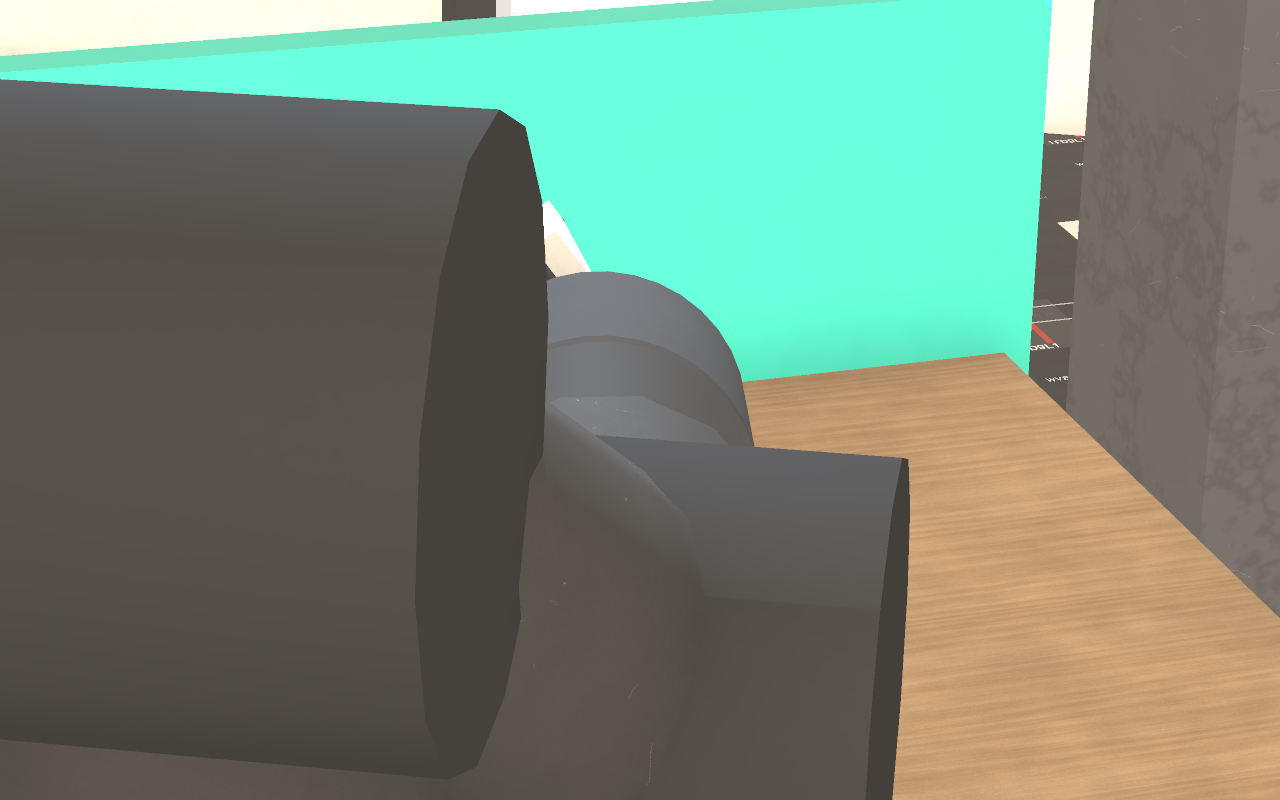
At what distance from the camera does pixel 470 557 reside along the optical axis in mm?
451

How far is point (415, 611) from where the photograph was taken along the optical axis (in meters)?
0.416

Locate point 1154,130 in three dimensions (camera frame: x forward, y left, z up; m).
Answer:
(2.470, -0.393, 0.206)

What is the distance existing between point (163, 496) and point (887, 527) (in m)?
0.174

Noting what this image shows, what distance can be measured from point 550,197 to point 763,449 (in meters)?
0.713

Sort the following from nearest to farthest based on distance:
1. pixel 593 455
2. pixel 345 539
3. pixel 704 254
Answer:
pixel 345 539 → pixel 593 455 → pixel 704 254

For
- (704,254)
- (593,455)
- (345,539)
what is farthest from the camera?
(704,254)

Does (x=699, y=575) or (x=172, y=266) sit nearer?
(x=172, y=266)

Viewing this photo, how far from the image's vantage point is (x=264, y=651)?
0.424m

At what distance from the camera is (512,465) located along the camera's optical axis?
478 millimetres

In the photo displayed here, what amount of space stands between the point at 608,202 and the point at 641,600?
0.774 m

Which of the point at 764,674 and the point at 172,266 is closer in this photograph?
the point at 172,266

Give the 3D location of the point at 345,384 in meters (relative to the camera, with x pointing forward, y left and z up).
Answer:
(0.413, 0.038, 0.002)

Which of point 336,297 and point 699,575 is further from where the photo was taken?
point 699,575

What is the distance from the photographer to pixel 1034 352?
351.5 centimetres

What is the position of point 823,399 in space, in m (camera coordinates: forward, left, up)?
(1.327, -0.075, 0.000)

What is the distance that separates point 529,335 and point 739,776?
10.0cm

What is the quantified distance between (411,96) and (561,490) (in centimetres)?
76.1

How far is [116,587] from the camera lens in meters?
0.421

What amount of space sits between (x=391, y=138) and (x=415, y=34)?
82.0cm

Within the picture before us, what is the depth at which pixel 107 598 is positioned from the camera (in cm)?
42.3

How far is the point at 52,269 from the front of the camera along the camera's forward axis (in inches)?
16.61

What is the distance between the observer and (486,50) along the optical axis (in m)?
1.252
